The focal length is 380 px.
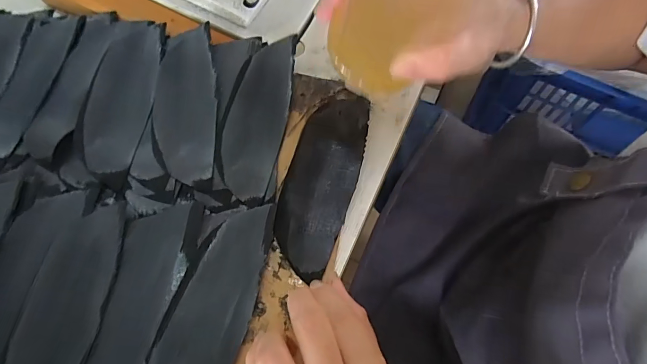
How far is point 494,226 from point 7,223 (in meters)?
0.411

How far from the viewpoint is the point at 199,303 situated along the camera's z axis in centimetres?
23.1

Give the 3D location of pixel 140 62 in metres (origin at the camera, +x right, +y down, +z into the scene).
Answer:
(-0.141, -0.092, 0.292)

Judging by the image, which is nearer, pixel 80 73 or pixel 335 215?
pixel 335 215

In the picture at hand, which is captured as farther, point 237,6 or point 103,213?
point 237,6

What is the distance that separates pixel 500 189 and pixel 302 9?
0.909ft

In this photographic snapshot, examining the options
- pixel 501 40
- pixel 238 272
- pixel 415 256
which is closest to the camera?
pixel 501 40

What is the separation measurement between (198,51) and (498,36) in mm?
215

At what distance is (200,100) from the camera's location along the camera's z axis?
0.278 metres

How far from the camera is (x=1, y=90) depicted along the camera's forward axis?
10.96 inches

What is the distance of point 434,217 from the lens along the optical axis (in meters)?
0.418

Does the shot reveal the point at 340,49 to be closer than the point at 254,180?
Yes

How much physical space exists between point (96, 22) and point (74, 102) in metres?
0.083

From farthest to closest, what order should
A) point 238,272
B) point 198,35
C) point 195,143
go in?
point 198,35 > point 195,143 > point 238,272

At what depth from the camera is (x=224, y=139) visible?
0.272 meters

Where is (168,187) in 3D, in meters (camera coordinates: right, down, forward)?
(-0.105, 0.004, 0.255)

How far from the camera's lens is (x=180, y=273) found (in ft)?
0.768

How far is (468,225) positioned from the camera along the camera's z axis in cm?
40.8

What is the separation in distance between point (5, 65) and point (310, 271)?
0.279 meters

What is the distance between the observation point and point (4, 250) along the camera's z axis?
0.228m

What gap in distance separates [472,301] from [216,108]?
0.295 m

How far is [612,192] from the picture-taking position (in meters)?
0.247

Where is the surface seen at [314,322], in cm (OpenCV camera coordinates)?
(-0.4, 6.9, 18.4)
